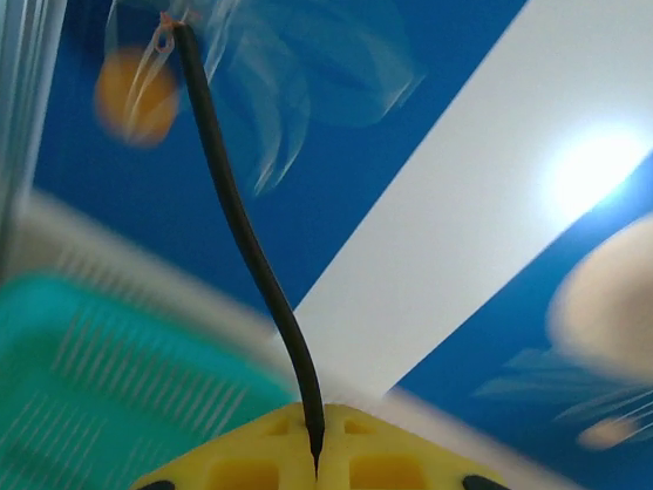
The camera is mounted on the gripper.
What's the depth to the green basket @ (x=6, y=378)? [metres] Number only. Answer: 0.363
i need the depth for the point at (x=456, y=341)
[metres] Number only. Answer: 0.403
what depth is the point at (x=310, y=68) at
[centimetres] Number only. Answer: 30.4
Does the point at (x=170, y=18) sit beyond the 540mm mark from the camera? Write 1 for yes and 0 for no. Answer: 0
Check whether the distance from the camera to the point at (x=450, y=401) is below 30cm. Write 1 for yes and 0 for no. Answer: 0
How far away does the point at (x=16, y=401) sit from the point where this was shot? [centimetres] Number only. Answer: 37.6
